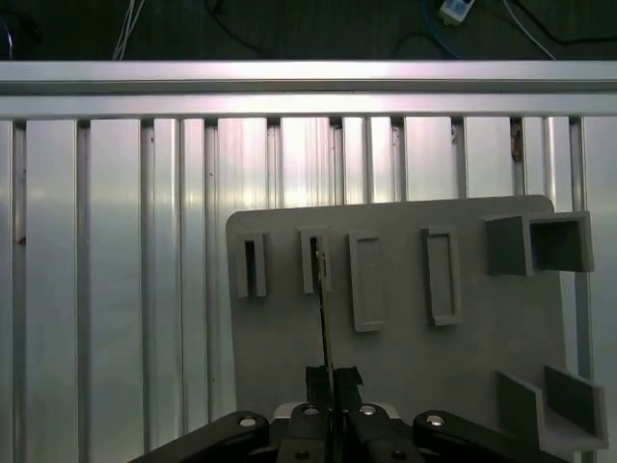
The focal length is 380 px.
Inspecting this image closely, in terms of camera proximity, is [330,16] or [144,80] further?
[330,16]

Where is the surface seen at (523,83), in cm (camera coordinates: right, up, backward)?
(14.3, 10.2, -25.2)

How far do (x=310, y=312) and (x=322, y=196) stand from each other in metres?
0.073

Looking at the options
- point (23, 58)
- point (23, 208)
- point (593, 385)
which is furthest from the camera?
point (23, 58)

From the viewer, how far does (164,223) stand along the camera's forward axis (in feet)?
0.792

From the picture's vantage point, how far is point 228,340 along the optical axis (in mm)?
240

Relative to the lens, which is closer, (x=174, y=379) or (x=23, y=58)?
(x=174, y=379)

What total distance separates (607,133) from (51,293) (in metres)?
0.376

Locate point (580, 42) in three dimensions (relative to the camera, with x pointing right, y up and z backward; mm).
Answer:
(826, 586, -1143)

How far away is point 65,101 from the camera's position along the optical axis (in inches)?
9.44

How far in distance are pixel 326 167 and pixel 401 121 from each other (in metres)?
0.059

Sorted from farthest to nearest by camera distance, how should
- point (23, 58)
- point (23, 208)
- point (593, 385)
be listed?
point (23, 58), point (23, 208), point (593, 385)

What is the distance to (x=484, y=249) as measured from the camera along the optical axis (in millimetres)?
238

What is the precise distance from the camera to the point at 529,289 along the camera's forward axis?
0.239m

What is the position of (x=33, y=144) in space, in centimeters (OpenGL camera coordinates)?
(-17.5, 5.8, -23.9)

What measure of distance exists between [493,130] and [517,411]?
173 mm

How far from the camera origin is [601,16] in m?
1.150

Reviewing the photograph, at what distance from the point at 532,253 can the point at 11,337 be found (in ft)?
1.087

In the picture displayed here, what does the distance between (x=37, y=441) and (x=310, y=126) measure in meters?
0.260

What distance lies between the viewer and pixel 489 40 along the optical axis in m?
1.128

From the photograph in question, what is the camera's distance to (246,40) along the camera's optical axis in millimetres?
1112

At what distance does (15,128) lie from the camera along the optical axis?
0.793 ft

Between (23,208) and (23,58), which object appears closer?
(23,208)
